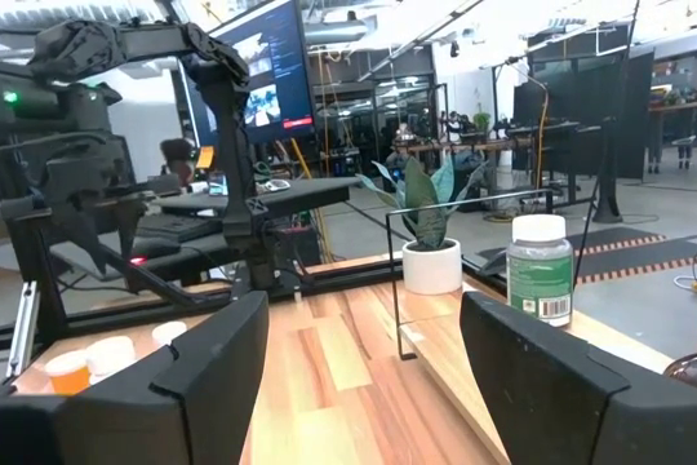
[request] Which half of the frame is the worse place to drop a tool that must not touch the cap at column 535, row 227, right or left?
[reply] Right.
[request] Which thirds line would the cap at column 535, row 227 have to cross the centre of the frame to reach: left or right?
[reply] Left.
